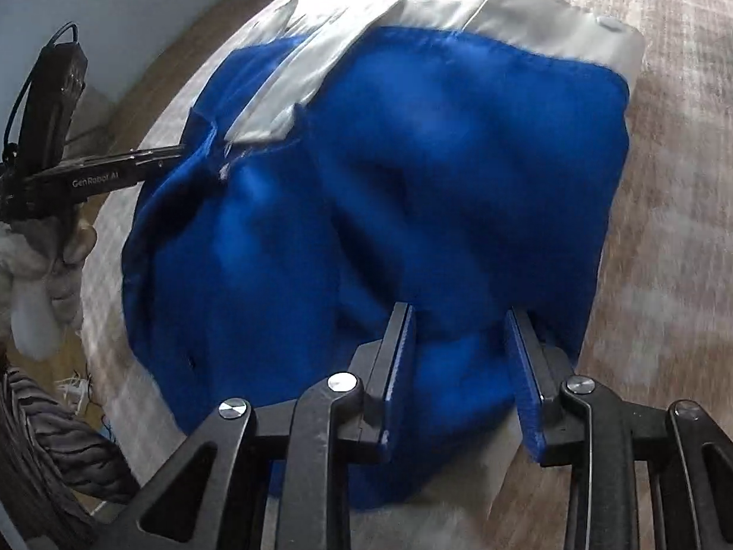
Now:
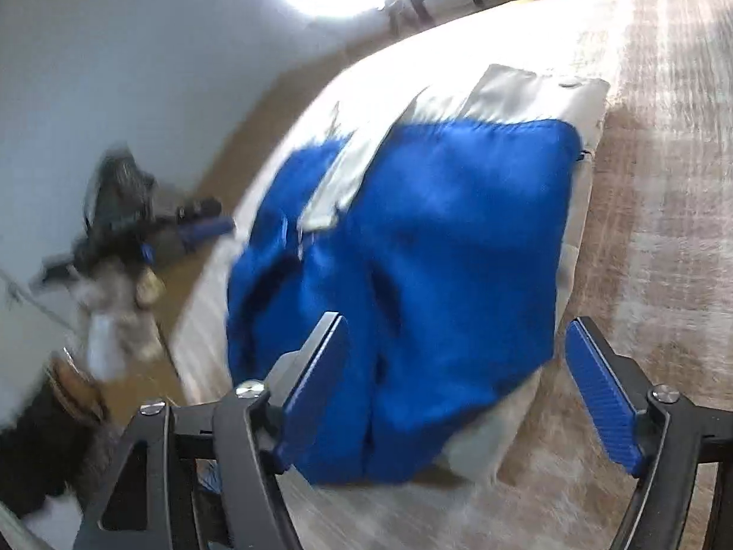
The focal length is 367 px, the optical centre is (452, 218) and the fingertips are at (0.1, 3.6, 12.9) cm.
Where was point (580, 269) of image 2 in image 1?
[606, 245]
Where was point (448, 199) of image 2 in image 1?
[452, 131]
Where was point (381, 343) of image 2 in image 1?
[343, 301]
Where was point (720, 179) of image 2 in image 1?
out of view
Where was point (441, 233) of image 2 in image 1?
[439, 176]
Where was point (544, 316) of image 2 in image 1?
[582, 299]
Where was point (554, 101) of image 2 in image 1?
[598, 42]
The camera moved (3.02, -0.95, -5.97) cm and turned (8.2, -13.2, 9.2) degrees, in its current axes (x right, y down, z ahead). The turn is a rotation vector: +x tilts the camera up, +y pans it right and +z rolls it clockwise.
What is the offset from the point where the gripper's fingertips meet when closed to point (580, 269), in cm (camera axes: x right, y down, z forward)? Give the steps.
In image 1: (606, 245)
Lens distortion: small
With the camera's turn undone = (606, 245) rotated by (-8.2, 13.2, -9.2) degrees = (730, 270)
Shift in x = 730 − 580 = 150 px
Pixels from centre = 730 − 452 = 278 px
Depth = (focal length × move right − pixels from centre × move ahead) / shift = (367 × 3.02 − 278 × (-5.97)) / 150 = (1108.34 − (-1659.66)) / 150 = 2768 / 150 = 18.5 cm
Right of the camera ≈ 6.8 cm
Down from the camera ≈ 2.7 cm
From the fingertips = (right, down, depth) − fingertips = (6.8, 2.7, 18.5) − (0.1, 3.6, 12.9) = (6.7, -0.9, 5.6) cm
Between the fingers? no
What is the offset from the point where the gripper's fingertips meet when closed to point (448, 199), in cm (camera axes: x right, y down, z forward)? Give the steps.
In image 1: (452, 131)
Lens distortion: small
With the camera's turn undone = (452, 131) rotated by (-8.2, 13.2, -9.2) degrees = (527, 178)
Shift in x = 527 − 448 = 79 px
Pixels from centre = 527 − 452 = 75 px
Depth = (focal length × move right − pixels from centre × move ahead) / shift = (367 × 3.02 − 75 × (-5.97)) / 79 = (1108.34 − (-447.75)) / 79 = 1556.09 / 79 = 19.7 cm
Right of the camera = (x − centre x) × depth / focal length = (448 − 452) × 19.7 / 367 = -0.2 cm
Down from the camera = (y − centre y) × depth / focal length = (199 − 218) × 19.7 / 367 = -1.0 cm
From the fingertips = (right, down, depth) − fingertips = (-0.2, -1.0, 19.7) − (0.1, 3.6, 12.9) = (-0.3, -4.6, 6.8) cm
Between the fingers? no
